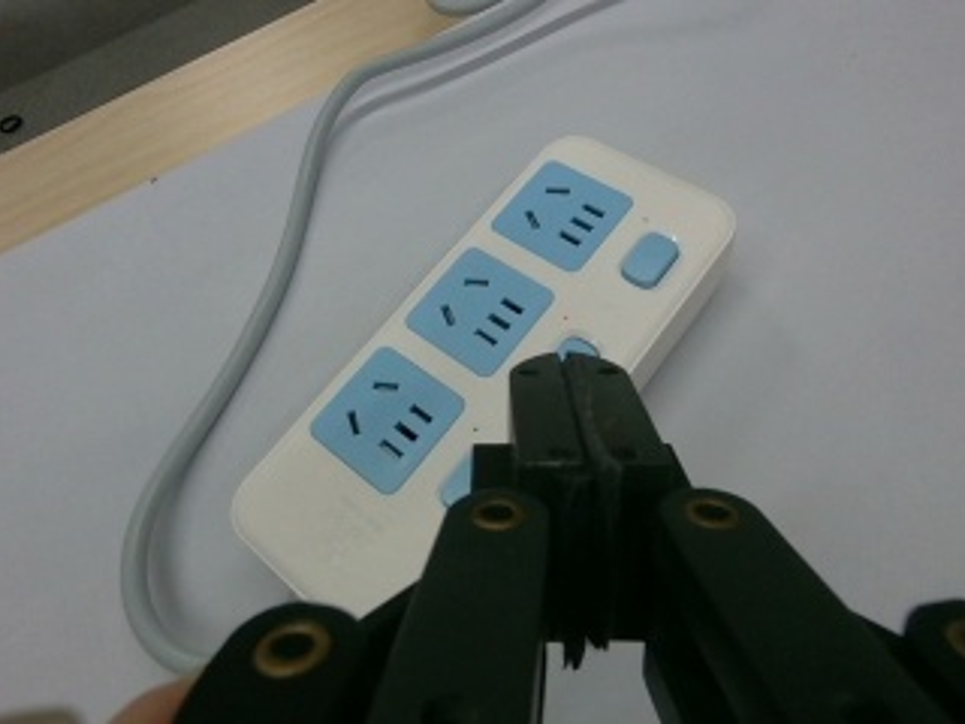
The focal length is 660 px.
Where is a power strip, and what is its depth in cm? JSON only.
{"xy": [583, 269], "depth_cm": 19.8}
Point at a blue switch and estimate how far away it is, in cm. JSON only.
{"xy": [652, 254], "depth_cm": 19.5}
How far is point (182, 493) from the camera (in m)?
0.216
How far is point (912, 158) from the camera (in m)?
0.240
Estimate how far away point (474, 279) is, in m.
0.202
